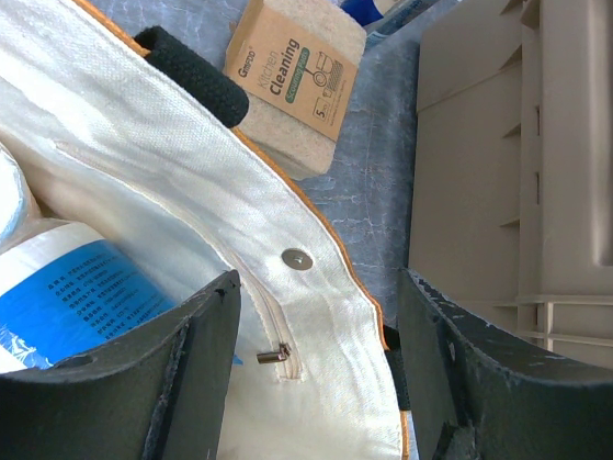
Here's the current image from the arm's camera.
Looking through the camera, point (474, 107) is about 15 inches away.
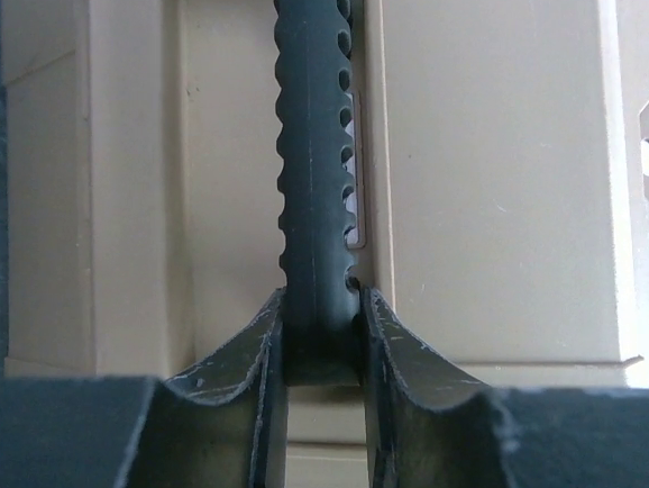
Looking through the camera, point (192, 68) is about 8 inches away.
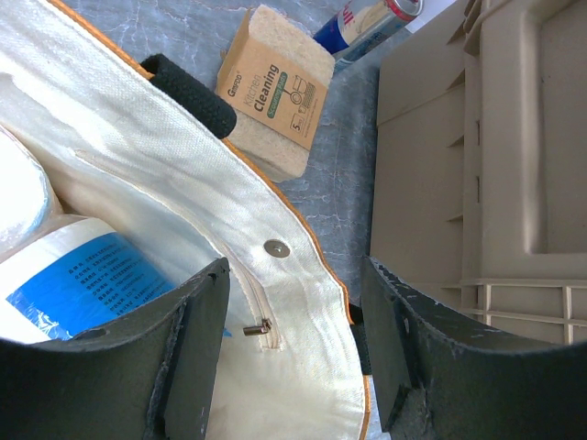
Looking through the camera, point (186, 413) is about 4 inches away.
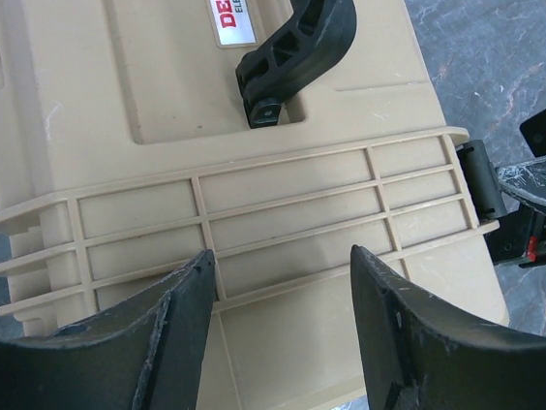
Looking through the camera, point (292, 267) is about 6 inches away.
